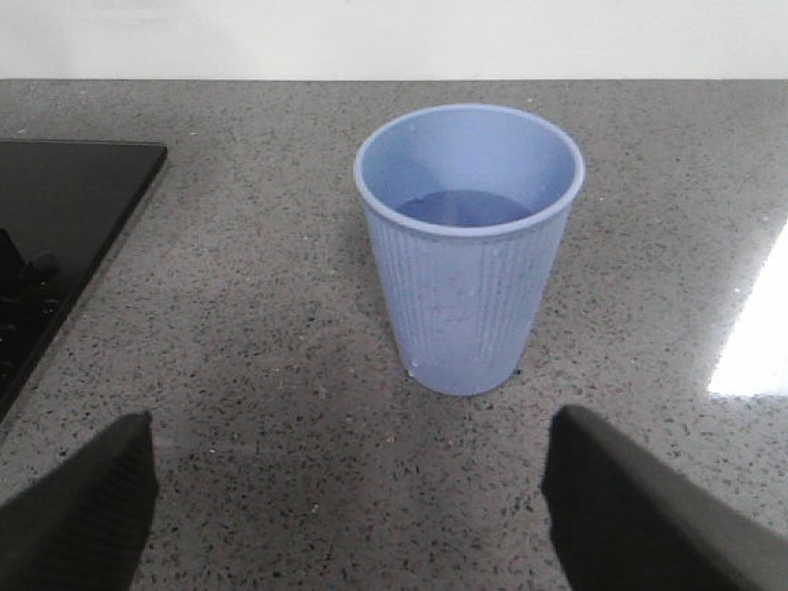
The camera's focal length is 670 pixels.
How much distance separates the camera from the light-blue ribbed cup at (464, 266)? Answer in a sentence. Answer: Measured from the camera, the light-blue ribbed cup at (464, 266) is 22.7 cm away.
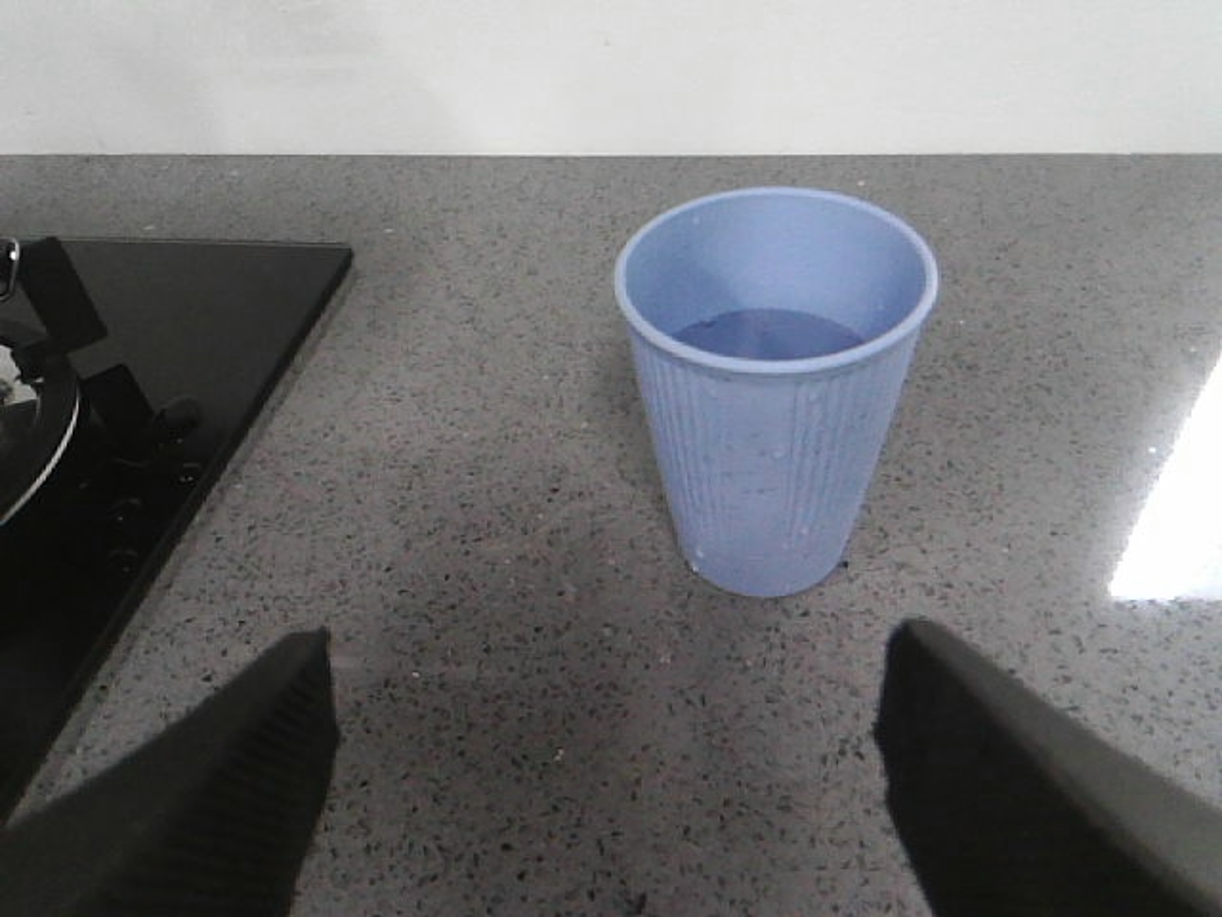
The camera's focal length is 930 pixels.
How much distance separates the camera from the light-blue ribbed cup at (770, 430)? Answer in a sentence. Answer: Measured from the camera, the light-blue ribbed cup at (770, 430) is 22.9 cm away.
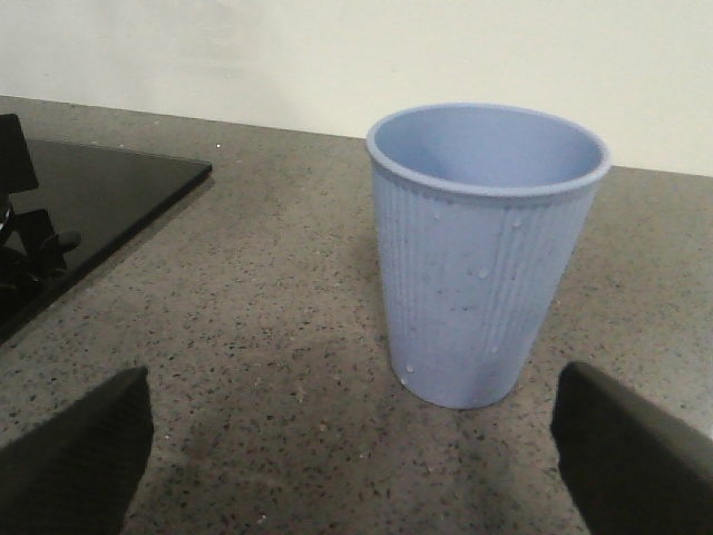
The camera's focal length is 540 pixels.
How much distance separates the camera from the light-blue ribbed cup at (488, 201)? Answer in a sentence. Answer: Measured from the camera, the light-blue ribbed cup at (488, 201) is 15.1 cm away.
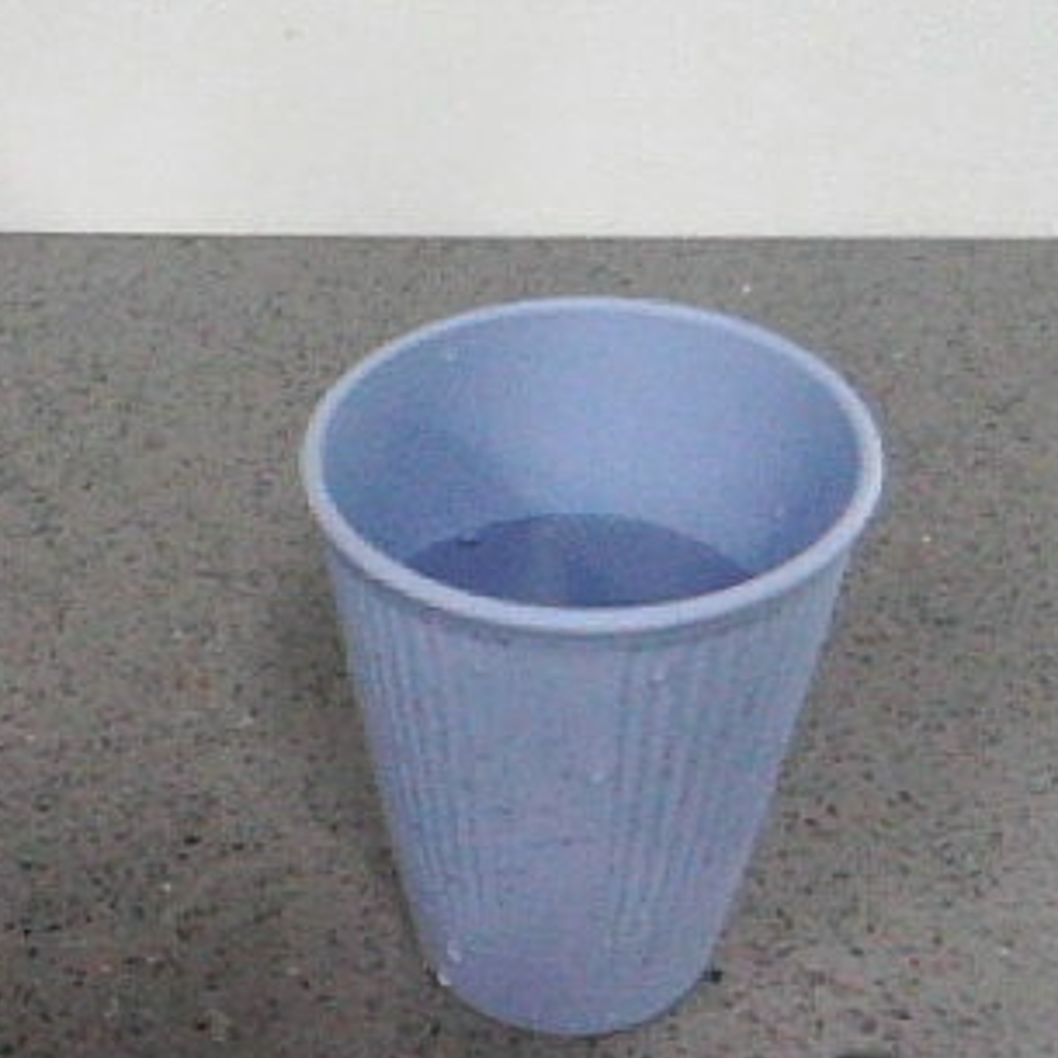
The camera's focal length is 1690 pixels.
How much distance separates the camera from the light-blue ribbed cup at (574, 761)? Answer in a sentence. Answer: Measured from the camera, the light-blue ribbed cup at (574, 761) is 23.6 cm away.
